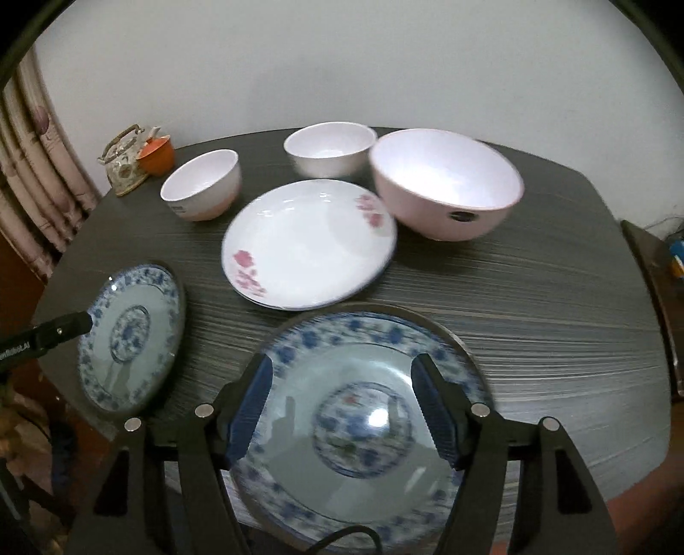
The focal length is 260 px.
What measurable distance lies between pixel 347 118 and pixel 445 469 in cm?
53.6

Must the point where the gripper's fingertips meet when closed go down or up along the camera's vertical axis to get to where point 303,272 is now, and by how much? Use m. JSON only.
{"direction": "up", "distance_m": 0.052}

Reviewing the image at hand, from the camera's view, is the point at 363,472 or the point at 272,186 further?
the point at 272,186

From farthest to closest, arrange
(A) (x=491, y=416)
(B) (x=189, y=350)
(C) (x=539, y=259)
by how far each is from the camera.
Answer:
(C) (x=539, y=259) → (B) (x=189, y=350) → (A) (x=491, y=416)

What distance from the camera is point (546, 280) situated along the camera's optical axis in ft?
0.748

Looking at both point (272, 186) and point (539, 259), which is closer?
point (539, 259)

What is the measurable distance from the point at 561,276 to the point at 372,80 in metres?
0.423

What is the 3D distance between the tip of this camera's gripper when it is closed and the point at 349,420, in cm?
7.3

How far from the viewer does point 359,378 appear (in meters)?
0.190

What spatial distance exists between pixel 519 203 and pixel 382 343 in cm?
28.8

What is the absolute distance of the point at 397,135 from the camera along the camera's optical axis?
0.811 feet

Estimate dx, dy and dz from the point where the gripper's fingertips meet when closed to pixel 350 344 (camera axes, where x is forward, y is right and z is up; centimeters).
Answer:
(7.2, 0.6, -0.6)

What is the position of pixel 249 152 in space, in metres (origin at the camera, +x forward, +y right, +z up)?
(0.416, -0.169, 0.251)

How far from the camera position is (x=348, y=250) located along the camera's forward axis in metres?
0.256

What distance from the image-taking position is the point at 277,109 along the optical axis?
1.391ft

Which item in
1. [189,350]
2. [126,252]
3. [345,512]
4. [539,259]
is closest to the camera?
[345,512]

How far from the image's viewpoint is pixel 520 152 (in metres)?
0.384

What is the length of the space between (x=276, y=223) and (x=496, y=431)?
0.278 meters

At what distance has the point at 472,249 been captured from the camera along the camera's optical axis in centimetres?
25.6

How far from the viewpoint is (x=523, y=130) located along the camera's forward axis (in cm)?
34.7

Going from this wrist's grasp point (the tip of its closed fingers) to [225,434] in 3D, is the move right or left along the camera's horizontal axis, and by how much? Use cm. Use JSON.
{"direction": "left", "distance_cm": 3.6}

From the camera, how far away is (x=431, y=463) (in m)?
0.148

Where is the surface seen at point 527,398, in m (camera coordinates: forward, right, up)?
(0.169, 0.157, -0.093)

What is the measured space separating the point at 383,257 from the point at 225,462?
193 millimetres

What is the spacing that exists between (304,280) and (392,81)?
38.9 centimetres

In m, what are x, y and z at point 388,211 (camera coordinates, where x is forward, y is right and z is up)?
(0.248, 0.046, 0.076)

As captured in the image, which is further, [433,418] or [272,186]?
[272,186]
